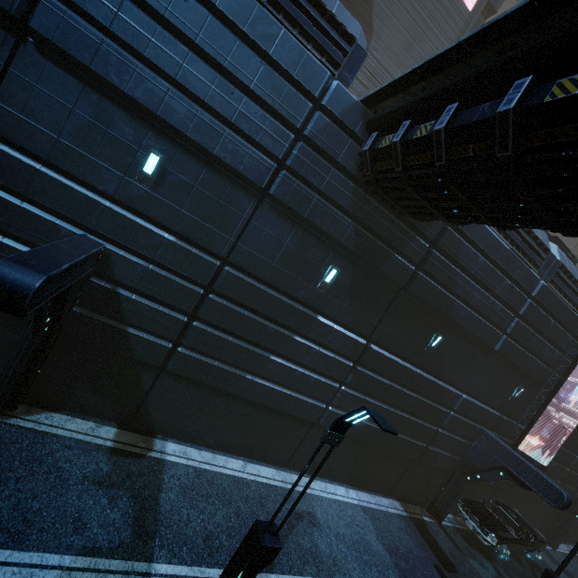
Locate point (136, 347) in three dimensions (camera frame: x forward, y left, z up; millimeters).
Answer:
(8509, 4335, -1655)

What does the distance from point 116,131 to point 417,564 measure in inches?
663

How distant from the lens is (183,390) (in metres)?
9.53

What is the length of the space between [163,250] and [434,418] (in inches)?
509

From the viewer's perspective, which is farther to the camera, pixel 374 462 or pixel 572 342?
pixel 572 342

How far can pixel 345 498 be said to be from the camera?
12150 mm

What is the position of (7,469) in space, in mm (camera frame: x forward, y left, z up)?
(6525, 6106, -3917)

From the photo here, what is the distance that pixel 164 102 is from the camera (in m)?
7.12

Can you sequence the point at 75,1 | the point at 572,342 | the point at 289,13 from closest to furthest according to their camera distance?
the point at 75,1, the point at 289,13, the point at 572,342

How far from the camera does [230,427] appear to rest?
1044 cm

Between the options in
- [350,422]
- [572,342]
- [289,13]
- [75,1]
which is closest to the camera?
[350,422]

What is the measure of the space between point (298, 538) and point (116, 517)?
5.33 meters

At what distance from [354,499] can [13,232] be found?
1452cm

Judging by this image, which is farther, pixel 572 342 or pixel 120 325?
pixel 572 342

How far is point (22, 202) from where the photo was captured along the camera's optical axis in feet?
22.7

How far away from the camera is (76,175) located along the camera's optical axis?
718 centimetres

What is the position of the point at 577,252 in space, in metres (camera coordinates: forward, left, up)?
(44.18, -42.75, 5.48)

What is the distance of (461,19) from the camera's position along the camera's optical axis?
65.2 ft

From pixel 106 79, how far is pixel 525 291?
16177 mm

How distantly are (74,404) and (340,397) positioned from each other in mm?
8562

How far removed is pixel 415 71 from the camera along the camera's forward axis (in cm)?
667

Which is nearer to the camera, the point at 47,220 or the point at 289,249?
the point at 47,220

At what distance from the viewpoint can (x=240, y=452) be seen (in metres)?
10.9
